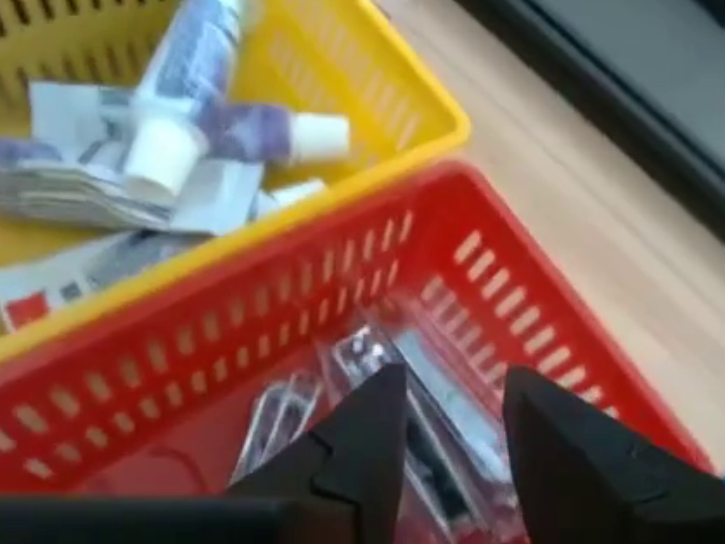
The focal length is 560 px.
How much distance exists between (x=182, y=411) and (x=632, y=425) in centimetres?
12.6

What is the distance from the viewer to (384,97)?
0.192 m

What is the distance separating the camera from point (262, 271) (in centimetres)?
14.2

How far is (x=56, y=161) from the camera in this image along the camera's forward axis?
0.169 meters

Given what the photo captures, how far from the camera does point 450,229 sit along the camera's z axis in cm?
17.3

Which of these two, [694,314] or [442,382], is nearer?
[442,382]

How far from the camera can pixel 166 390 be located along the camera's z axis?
0.154 m

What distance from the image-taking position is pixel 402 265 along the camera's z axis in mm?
186

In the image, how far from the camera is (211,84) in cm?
17.2

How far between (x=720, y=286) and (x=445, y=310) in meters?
0.141

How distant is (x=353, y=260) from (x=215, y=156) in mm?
61

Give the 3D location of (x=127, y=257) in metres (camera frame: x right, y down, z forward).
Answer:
(-0.069, -0.004, 0.173)

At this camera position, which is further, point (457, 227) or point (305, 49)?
point (305, 49)

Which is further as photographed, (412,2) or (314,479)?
(412,2)

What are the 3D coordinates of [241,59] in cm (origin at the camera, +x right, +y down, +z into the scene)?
(-4.8, -8.5, 23.2)

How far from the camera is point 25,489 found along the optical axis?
0.471 feet

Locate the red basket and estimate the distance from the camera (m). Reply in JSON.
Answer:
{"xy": [211, 347], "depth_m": 0.152}

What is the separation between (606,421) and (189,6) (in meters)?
0.171
